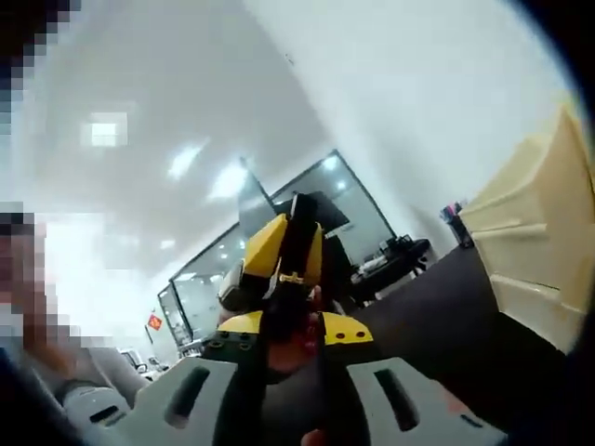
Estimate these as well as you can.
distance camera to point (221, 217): 3.054 m.
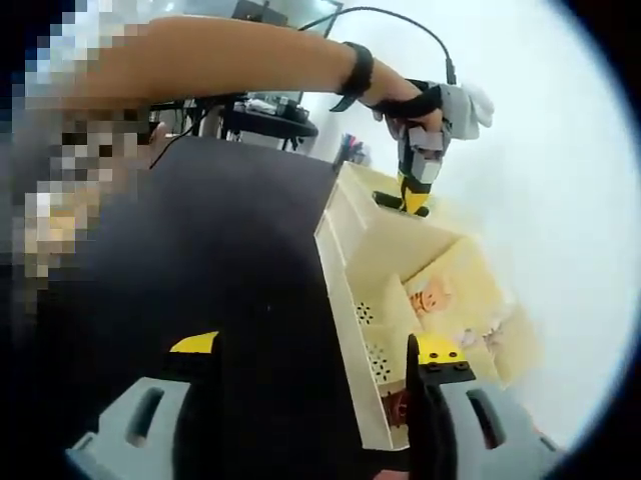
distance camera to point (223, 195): 0.379 m.
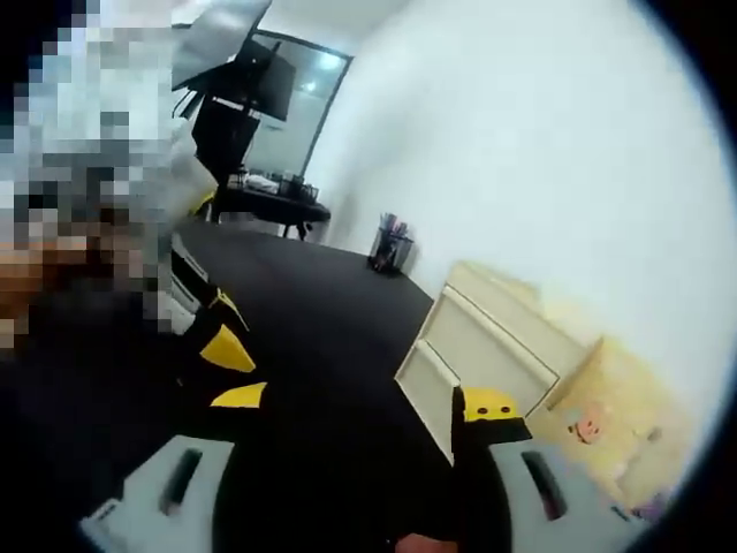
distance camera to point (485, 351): 0.162 m.
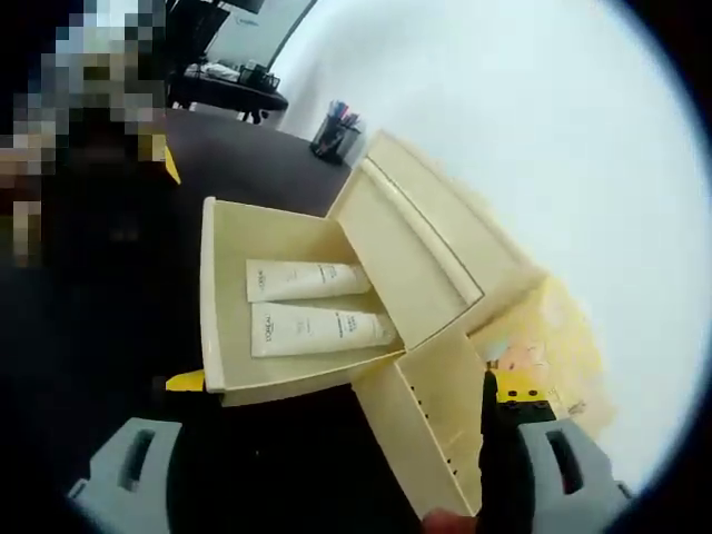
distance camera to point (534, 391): 0.069 m.
